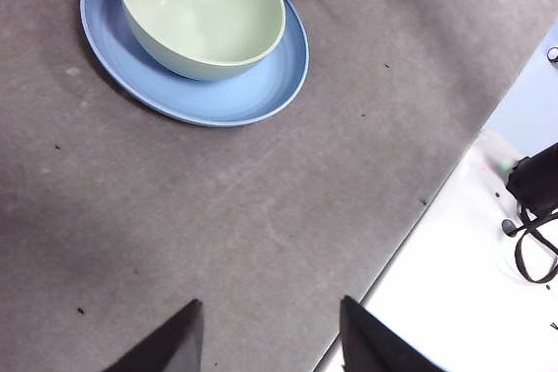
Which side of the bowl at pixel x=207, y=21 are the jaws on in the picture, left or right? Right.
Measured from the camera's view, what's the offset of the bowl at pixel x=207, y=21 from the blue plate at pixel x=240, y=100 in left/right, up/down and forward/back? Left: 32 millimetres, up: 80 millimetres, forward: 21 millimetres.
